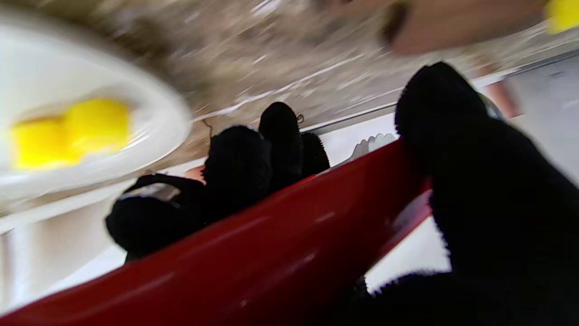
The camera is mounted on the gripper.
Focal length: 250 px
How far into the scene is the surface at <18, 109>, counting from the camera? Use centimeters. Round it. The camera is 18cm from the surface at <18, 109>.
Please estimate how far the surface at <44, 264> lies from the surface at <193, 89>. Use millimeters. Roughly 537mm in a straight line.
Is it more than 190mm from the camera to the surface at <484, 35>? Yes
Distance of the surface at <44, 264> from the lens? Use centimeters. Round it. The depth is 49cm.
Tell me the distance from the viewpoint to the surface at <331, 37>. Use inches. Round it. It's about 9in away.
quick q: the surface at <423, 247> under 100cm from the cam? Yes
